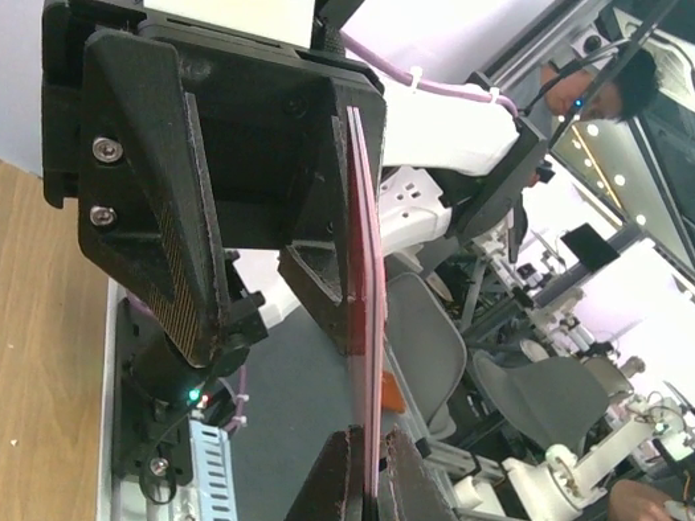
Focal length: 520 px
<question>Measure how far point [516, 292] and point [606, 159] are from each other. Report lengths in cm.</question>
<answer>194.7 cm</answer>
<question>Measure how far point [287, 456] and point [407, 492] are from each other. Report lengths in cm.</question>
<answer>55.3 cm</answer>
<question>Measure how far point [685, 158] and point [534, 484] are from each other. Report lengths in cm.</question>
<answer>466.8 cm</answer>
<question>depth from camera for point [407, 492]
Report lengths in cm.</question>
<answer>6.7 cm</answer>
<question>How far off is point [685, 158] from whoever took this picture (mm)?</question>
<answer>4515 mm</answer>
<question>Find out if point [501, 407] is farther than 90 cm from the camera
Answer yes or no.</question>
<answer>yes</answer>
